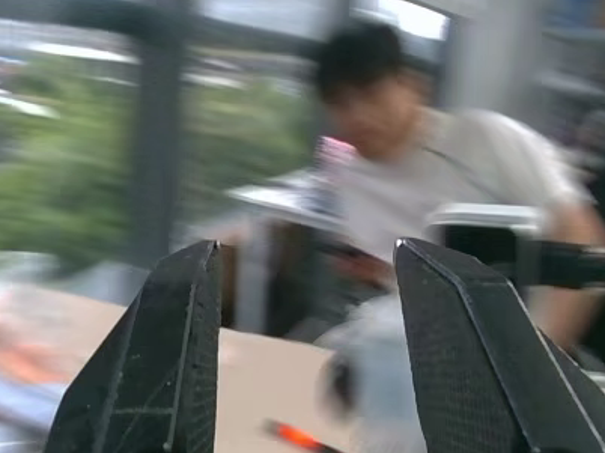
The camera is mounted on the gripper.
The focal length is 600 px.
From the camera's point of view, is the spot at pixel 360,130 more than 600 millimetres away? Answer yes or no.
Yes
Quick check: how far is the spot at pixel 401,246 from the spot at pixel 410,142, in millimeters?
912 millimetres
I'm wondering how far the spot at pixel 351,167 is from the spot at pixel 360,130. [millimeters]
98 millimetres
